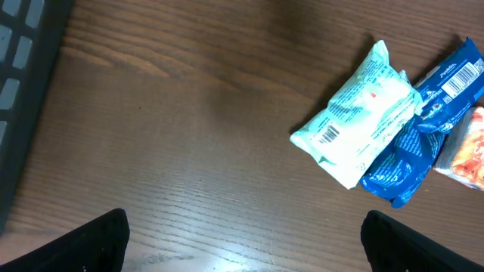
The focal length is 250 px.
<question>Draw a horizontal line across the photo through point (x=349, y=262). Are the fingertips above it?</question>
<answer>Yes.</answer>
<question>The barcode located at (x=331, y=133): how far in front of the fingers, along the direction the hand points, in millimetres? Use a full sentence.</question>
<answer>The approach depth from the fingertips to the barcode located at (x=331, y=133) is about 146 mm.</answer>
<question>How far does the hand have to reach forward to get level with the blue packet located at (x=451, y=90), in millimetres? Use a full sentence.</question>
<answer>The blue packet located at (x=451, y=90) lies ahead of the gripper tips, along the gripper axis, by 165 mm.</answer>
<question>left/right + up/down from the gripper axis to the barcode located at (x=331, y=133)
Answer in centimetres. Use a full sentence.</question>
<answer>Aligning the claw with the barcode located at (x=331, y=133) in the end effector's frame takes 9 cm right and 3 cm down.</answer>
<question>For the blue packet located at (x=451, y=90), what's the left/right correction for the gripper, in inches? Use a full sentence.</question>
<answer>In the left-right direction, the blue packet located at (x=451, y=90) is displaced from the claw by 8 in right.</answer>
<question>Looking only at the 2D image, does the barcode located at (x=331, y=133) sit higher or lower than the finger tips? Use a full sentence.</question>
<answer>In the 2D image, the barcode located at (x=331, y=133) appears higher than the finger tips.</answer>
